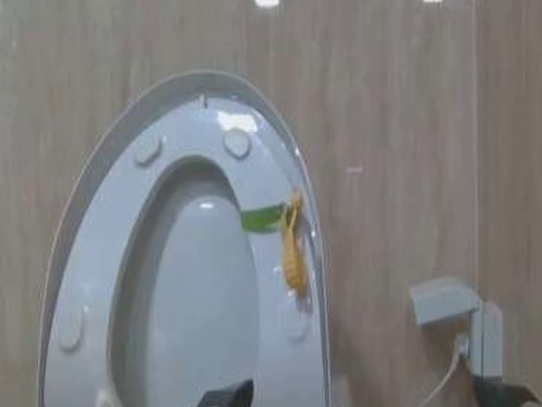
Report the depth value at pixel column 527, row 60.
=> 648 millimetres
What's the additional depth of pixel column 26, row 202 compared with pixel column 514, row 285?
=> 359 millimetres
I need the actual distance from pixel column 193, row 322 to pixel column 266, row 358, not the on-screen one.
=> 144 millimetres
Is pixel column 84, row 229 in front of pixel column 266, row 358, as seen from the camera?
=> no
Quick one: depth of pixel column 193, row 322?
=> 685 millimetres
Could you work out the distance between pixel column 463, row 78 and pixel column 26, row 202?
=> 932 millimetres
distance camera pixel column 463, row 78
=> 899 millimetres
